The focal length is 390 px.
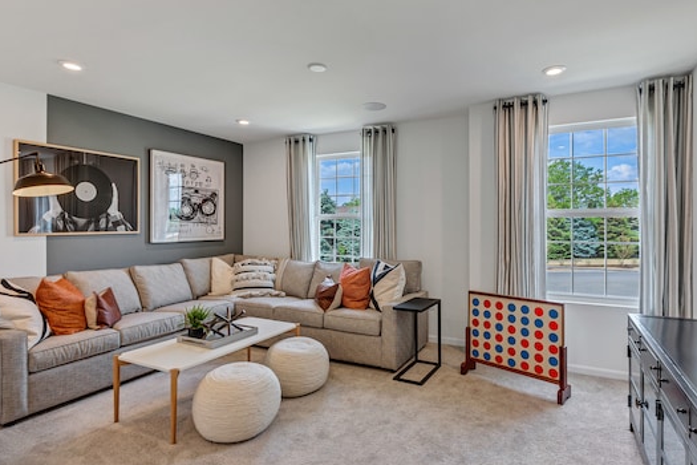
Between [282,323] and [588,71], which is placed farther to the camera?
[282,323]

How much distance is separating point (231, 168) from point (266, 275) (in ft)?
5.72

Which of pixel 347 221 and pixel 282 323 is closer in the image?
pixel 282 323

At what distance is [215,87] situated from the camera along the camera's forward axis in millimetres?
3429

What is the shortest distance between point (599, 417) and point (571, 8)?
2610 millimetres

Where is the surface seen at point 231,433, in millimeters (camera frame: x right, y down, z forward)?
(-687, 1194, 2402)

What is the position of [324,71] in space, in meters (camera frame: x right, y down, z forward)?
(-0.18, -1.24, 3.02)

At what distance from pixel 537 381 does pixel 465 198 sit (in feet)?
6.33

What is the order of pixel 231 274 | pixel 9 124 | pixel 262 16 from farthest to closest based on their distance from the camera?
pixel 231 274, pixel 9 124, pixel 262 16

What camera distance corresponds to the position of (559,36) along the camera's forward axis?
237 cm

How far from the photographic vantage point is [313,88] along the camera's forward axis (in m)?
3.41

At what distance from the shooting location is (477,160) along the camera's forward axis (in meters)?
3.88

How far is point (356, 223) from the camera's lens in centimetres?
506

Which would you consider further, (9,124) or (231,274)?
(231,274)

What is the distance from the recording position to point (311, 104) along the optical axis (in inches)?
152

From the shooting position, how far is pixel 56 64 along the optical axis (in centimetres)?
300

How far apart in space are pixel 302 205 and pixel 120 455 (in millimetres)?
3309

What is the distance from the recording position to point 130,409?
2934mm

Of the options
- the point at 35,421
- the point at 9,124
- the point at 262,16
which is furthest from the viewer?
the point at 9,124

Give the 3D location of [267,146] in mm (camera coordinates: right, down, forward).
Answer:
(-1119, -1200, 5572)

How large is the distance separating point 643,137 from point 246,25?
10.2 ft

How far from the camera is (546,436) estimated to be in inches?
94.6

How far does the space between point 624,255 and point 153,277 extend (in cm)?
456
